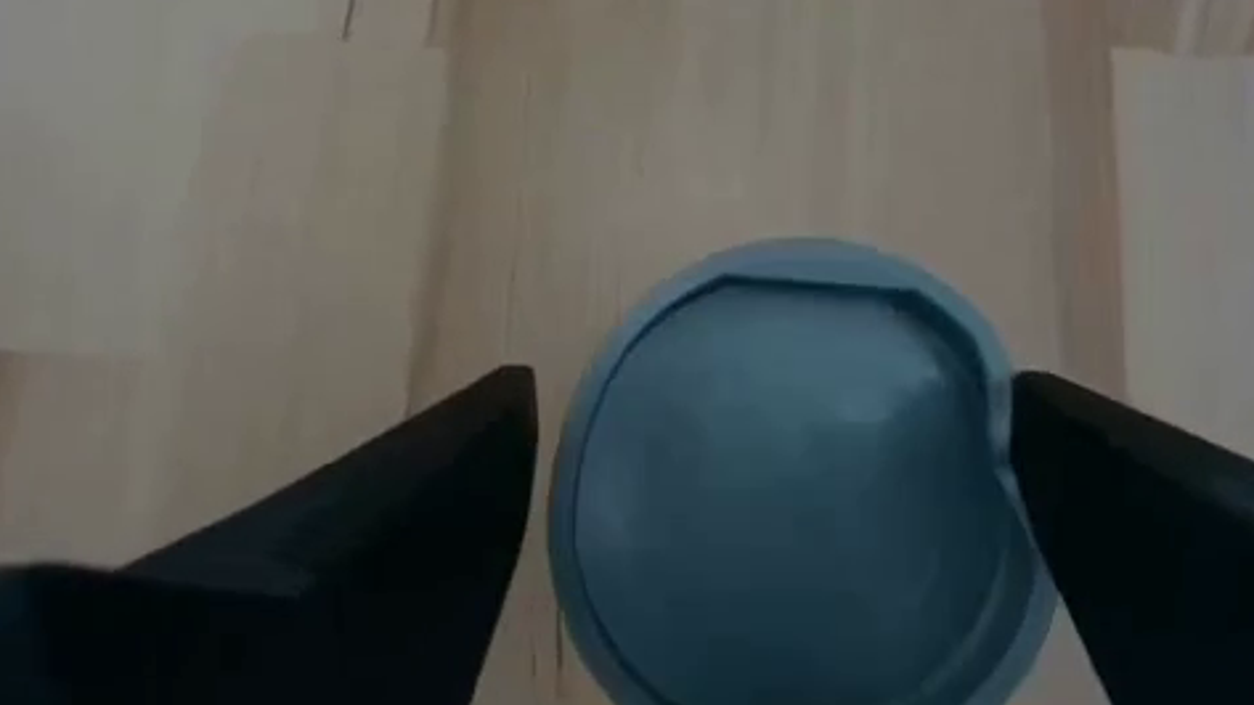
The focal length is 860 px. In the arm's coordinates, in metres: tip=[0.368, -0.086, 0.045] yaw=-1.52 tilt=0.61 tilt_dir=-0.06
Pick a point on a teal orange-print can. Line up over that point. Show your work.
Teal orange-print can: at (788, 488)
Where the gripper would land: (792, 420)
Error right in the image: about -0.001 m
Error up in the image: about -0.008 m
Image right, in the arm's axes = (cos(yaw), sin(yaw)) = (cos(-1.52), sin(-1.52)) = (0.051, -0.999)
Image up, in the arm's axes = (-sin(yaw), cos(yaw)) = (0.999, 0.051)
Move = error right * image right + error up * image up = -0.001 * (0.051, -0.999) + (-0.008) * (0.999, 0.051) = (-0.008, 0.001) m
New position = tip + move = (0.368, -0.086) + (-0.008, 0.001) = (0.360, -0.085) m
Distance to move = sqrt((-0.008)^2 + 0.001^2) = 0.008 m
Lined up already (within 0.02 m)? 0.008 < 0.02, so yes
